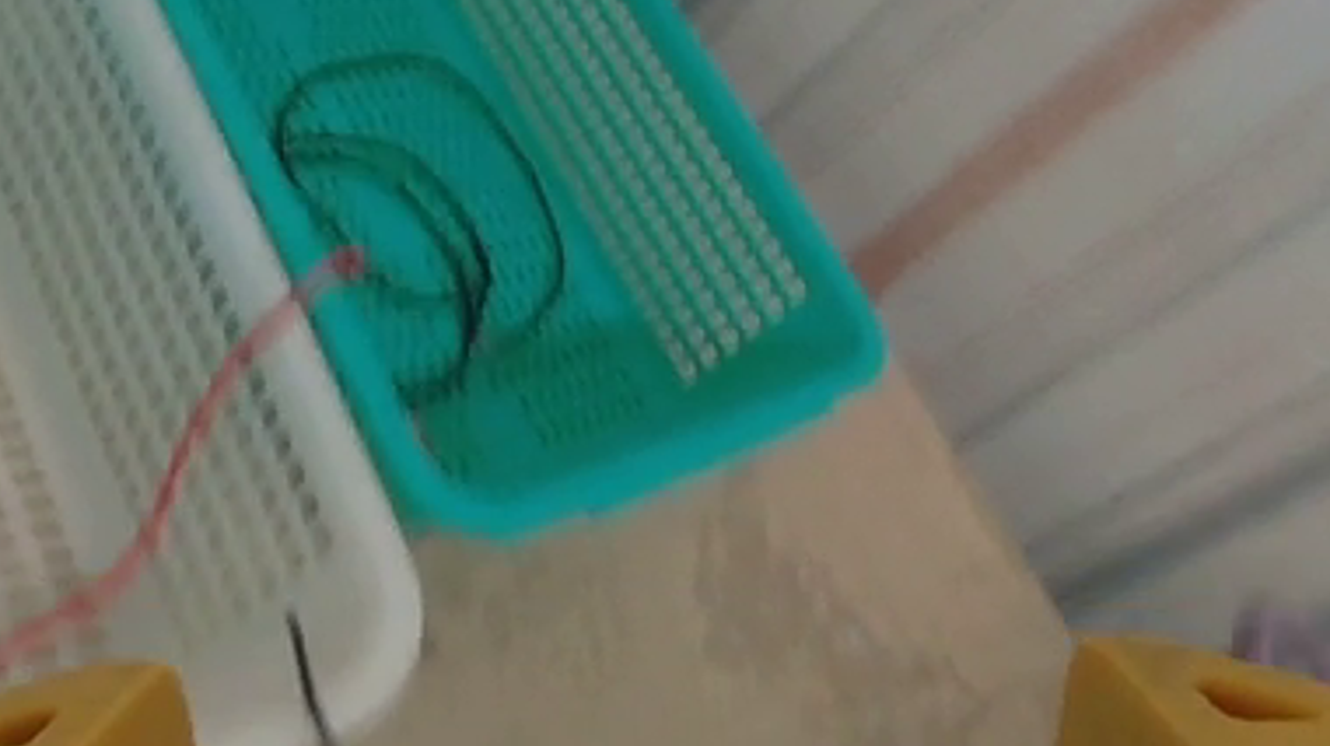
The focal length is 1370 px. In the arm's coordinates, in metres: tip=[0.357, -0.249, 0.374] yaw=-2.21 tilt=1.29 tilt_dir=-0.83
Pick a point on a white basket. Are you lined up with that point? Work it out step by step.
White basket: at (92, 148)
Spot straight below the gripper: below the image
Offset right in the image: about -0.024 m
Offset up in the image: about 0.296 m
Image right, in the arm's axes = (cos(yaw), sin(yaw)) = (cos(-2.21), sin(-2.21)) = (-0.597, -0.803)
Image up, in the arm's axes = (-sin(yaw), cos(yaw)) = (0.803, -0.597)
Move = offset right * image right + offset up * image up = -0.024 * (-0.597, -0.803) + 0.296 * (0.803, -0.597) = (0.252, -0.157) m
Goal = tip + move = (0.357, -0.249) + (0.252, -0.157) = (0.609, -0.406) m
Length of the move = sqrt(0.252^2 + (-0.157)^2) = 0.297 m
Lined up (within 0.02 m)? 0.297 >= 0.02, so no
